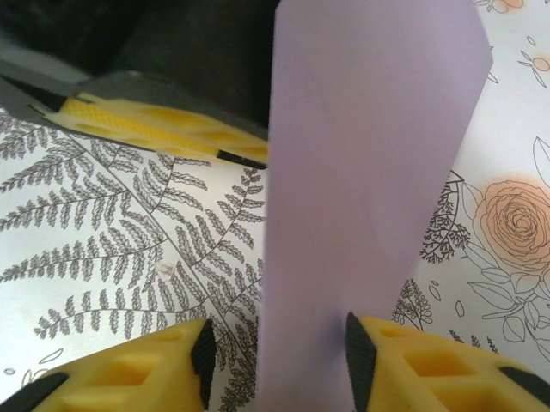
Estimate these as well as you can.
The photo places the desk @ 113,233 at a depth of 4.6 inches.
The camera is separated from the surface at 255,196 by 5.0 inches.
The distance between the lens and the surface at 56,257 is 4.4 inches.
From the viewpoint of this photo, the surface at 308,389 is 3.9 inches away.
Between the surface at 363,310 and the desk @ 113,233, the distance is 3.5 inches.
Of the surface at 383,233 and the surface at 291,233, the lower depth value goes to the surface at 291,233.
